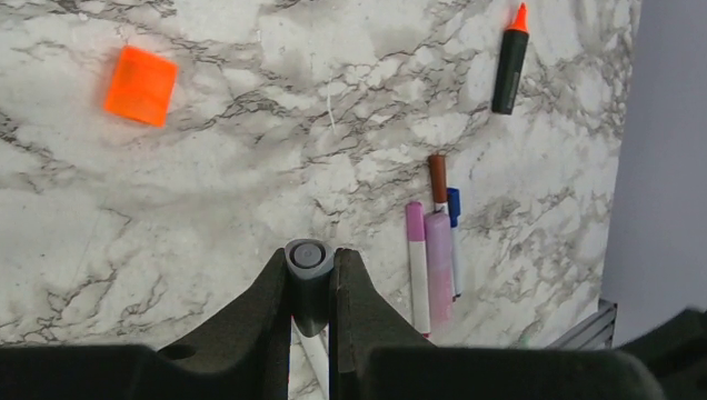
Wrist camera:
The spot at column 631, row 292 and the spot at column 221, row 9 differ in depth, and the closer of them is the spot at column 221, row 9.
The distance between the lens and the spot at column 176, row 56 is 23.4 centimetres.
The spot at column 77, row 45 has a depth from the camera of 20.3 centimetres.
The spot at column 700, row 315 has a depth from the camera of 24.7 centimetres.
Judging by eye, the spot at column 678, row 13 is 66.6 centimetres from the camera.
Measured from the camera, the spot at column 110, row 5 is 20.9 centimetres away.
As the crow flies, the spot at column 678, row 13 to the spot at column 700, row 315 is 58.8 centimetres.
